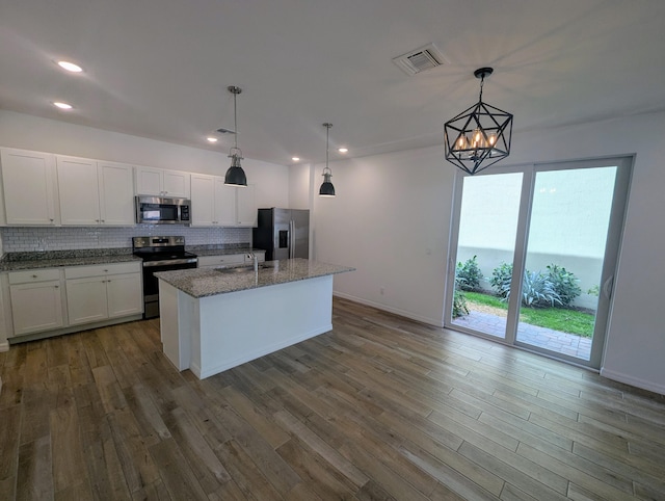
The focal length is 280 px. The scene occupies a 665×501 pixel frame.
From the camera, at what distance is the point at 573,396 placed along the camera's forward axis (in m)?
2.74

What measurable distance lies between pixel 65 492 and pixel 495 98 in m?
4.26

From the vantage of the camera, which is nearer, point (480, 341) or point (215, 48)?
point (215, 48)

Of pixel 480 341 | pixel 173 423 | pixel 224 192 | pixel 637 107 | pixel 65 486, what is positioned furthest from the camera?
pixel 224 192

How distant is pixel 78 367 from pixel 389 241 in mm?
4372

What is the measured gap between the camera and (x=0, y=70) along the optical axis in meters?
2.36

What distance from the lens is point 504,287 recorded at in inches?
151

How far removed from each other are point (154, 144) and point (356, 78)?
12.4 feet

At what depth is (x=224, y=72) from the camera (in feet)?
7.42

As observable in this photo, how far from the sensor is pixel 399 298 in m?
4.86

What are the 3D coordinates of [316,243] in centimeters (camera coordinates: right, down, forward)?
(-35, -15, 620)

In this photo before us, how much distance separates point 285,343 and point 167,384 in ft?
4.25

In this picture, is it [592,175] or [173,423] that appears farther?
[592,175]

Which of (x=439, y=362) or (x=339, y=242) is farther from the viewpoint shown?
(x=339, y=242)

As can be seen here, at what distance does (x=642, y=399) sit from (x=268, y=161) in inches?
252

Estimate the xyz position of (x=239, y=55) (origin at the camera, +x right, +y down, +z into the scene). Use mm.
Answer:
(-670, -1404, 2029)

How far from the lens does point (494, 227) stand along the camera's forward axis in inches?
153

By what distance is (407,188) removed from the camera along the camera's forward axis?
4.64 meters

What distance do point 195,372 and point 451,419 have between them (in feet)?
8.03

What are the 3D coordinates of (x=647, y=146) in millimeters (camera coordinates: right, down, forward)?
(3120, -1033, 2787)

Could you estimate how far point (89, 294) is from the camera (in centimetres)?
372

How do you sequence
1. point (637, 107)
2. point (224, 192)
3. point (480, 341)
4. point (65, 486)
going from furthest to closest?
point (224, 192)
point (480, 341)
point (637, 107)
point (65, 486)

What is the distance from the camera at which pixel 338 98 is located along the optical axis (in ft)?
8.86
